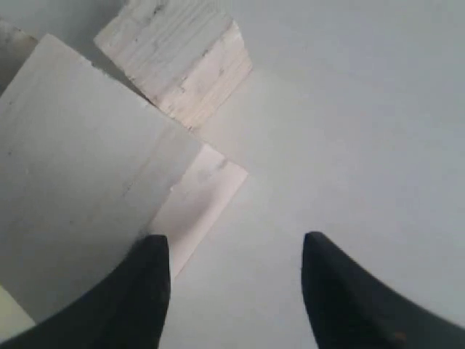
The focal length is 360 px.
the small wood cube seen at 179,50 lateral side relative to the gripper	Left.
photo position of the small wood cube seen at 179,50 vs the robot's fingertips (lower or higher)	Higher.
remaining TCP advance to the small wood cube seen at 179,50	64 millimeters.
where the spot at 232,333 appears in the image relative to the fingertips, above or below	Below.
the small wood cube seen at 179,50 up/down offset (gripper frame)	Up by 64 millimeters.
